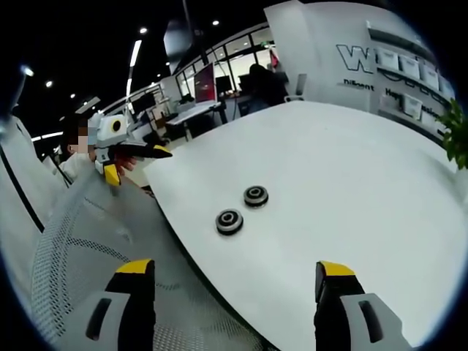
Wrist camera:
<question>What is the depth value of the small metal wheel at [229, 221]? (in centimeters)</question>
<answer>23.1 cm</answer>
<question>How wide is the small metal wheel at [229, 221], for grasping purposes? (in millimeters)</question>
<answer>43 mm</answer>
